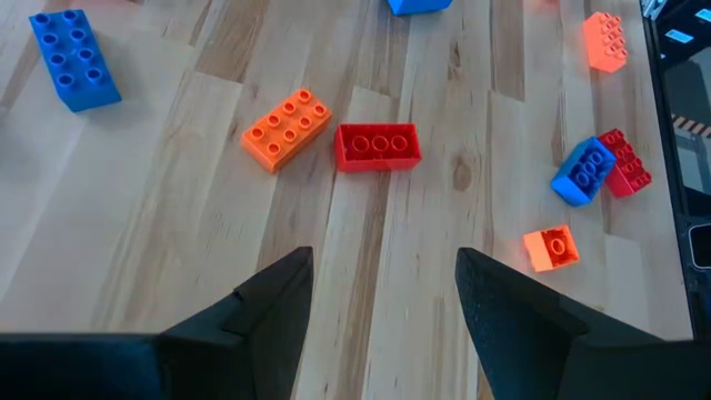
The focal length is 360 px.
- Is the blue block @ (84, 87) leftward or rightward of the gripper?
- Left
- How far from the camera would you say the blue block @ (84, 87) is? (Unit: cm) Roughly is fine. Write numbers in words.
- Twenty-three centimetres
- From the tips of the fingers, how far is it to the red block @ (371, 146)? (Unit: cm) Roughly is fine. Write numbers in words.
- Eighteen centimetres
